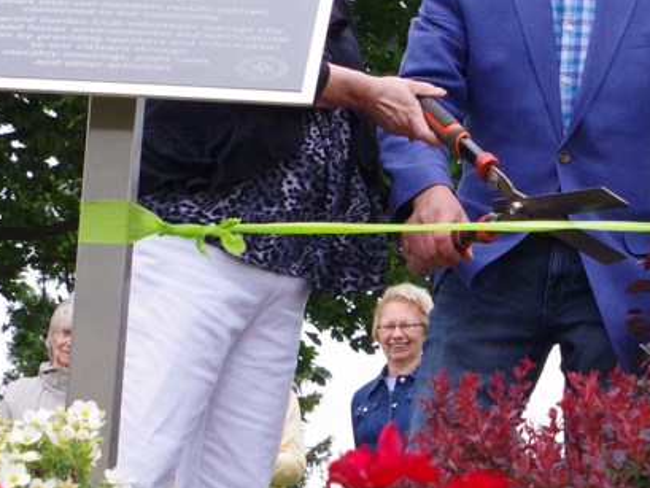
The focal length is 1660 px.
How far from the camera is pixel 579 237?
157 inches

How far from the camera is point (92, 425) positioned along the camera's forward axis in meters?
3.43

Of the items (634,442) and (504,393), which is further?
(504,393)

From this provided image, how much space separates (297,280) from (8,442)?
1.33 m

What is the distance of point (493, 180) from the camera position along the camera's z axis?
411cm

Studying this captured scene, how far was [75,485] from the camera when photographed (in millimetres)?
3288

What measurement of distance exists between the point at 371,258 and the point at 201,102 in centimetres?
66

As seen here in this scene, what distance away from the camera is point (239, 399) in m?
4.57

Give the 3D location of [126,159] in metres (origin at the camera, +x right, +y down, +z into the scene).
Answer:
(-0.47, -0.20, 3.89)

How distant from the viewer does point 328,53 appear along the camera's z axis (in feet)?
14.7

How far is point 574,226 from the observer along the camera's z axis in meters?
3.93

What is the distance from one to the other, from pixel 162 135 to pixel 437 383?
52.5 inches

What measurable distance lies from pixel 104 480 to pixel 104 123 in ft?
2.98

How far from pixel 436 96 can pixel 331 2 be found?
1.38 feet

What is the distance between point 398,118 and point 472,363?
0.66 meters

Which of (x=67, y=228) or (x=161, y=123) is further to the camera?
(x=67, y=228)

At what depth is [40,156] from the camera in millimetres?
15135

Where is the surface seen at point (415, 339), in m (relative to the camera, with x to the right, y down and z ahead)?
(0.40, 0.42, 7.39)

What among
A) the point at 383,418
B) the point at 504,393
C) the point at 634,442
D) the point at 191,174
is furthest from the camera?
the point at 383,418

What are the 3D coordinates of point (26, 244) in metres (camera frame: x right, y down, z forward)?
(-3.15, 0.00, 17.40)

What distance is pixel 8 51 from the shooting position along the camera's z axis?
3.83 metres

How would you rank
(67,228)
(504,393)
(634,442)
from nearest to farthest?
1. (634,442)
2. (504,393)
3. (67,228)

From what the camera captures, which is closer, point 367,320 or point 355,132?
point 355,132
